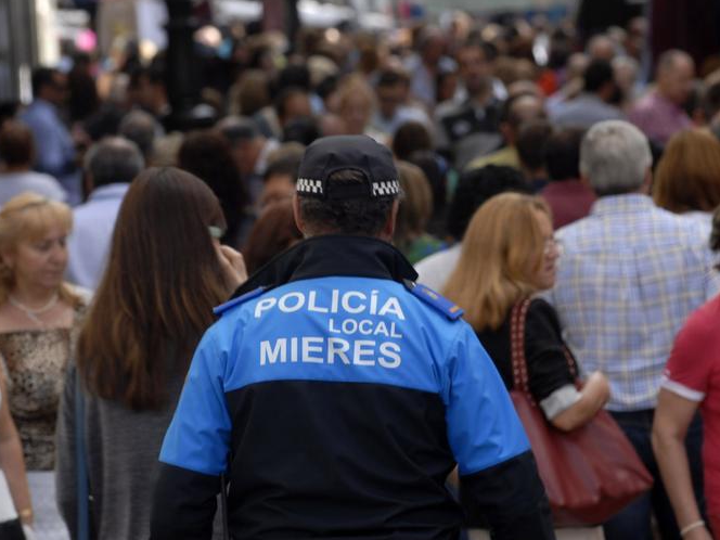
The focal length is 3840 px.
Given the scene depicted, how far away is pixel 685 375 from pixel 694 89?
1384 cm

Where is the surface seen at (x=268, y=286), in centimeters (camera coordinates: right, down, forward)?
(-19, 4, 806)

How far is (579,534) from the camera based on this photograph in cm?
1121

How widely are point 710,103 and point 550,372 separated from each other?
35.7ft

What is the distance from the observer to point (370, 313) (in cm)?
783

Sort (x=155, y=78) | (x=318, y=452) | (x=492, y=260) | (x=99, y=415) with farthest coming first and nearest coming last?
(x=155, y=78)
(x=492, y=260)
(x=99, y=415)
(x=318, y=452)

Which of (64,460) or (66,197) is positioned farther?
(66,197)

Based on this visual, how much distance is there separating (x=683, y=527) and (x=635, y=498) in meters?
0.61

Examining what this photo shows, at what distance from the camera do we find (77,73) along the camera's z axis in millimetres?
35040

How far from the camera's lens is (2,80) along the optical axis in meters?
56.0

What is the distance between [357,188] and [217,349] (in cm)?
45

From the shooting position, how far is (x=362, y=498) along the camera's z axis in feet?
25.2

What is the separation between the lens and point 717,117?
19.0m

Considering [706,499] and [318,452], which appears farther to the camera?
[706,499]

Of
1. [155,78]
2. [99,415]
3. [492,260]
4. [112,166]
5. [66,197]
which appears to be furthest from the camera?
[155,78]

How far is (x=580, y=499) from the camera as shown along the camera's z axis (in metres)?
11.0

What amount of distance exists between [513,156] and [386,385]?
11.7m

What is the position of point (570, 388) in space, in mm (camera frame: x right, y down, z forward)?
(610, 343, 11114)

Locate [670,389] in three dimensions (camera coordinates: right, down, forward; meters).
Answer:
(0.96, 0.37, 11.90)

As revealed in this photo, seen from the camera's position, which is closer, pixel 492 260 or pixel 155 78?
pixel 492 260

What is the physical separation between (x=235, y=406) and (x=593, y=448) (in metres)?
3.45

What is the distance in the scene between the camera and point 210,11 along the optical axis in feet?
176

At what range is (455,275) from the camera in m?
11.7
